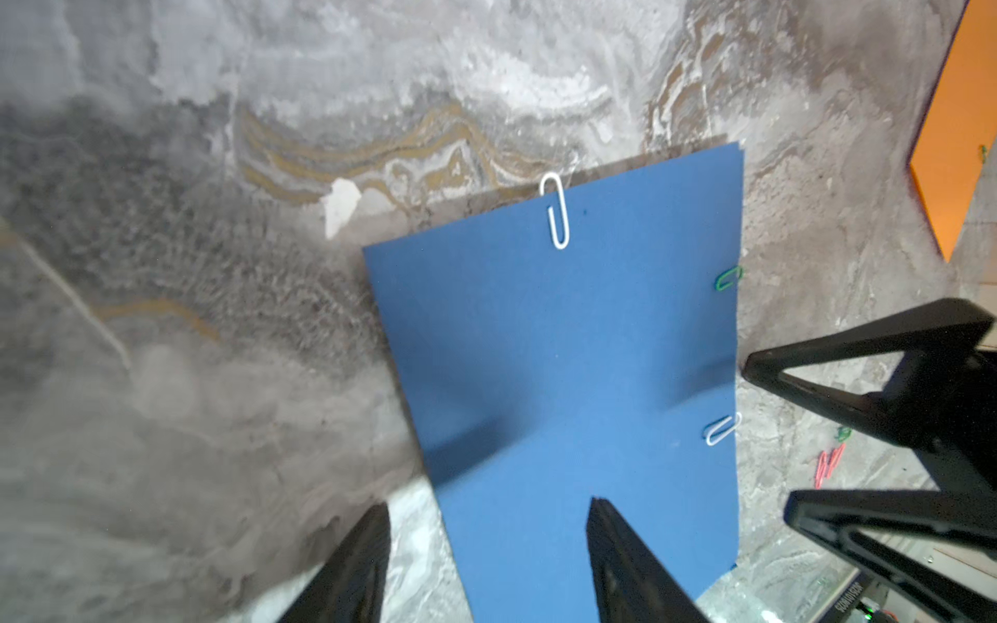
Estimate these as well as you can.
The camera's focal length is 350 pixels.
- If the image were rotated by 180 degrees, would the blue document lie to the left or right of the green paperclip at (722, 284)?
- right
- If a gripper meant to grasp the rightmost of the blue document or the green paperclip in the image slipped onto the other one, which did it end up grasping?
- the blue document
